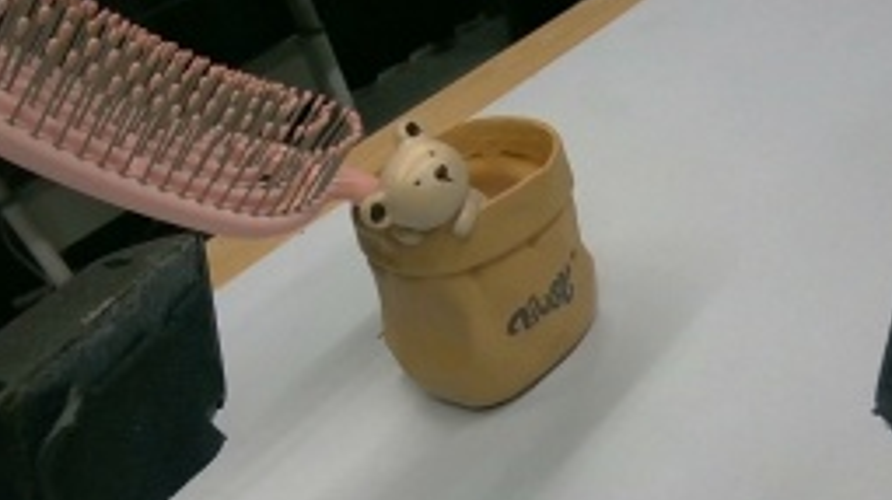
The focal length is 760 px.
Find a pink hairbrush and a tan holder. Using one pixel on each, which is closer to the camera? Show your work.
Pink hairbrush: pixel (173, 138), depth ~ 19.0 cm
Tan holder: pixel (487, 291), depth ~ 25.0 cm
Comparison: 19.0 < 25.0
Answer: pink hairbrush
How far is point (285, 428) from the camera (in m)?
0.30
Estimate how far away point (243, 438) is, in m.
0.30
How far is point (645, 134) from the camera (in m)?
0.42
